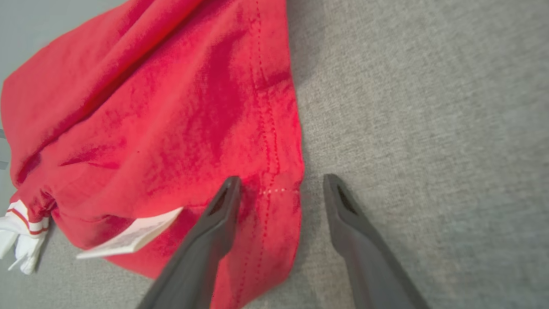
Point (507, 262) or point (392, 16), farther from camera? point (392, 16)
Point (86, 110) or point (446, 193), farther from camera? point (86, 110)
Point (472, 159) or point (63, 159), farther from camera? point (63, 159)
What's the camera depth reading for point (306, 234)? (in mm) 99 millimeters
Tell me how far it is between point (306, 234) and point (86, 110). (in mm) 187 millimeters
